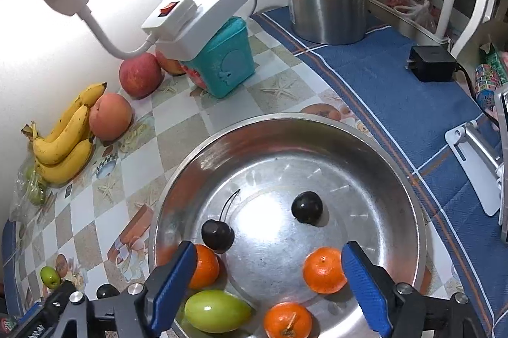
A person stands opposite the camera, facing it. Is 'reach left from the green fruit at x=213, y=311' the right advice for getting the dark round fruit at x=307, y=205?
yes

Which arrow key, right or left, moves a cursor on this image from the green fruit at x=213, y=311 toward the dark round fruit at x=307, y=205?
right

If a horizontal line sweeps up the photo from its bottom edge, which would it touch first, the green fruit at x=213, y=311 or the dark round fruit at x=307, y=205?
the green fruit

